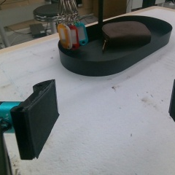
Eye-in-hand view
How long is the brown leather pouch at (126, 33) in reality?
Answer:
10.6 centimetres.
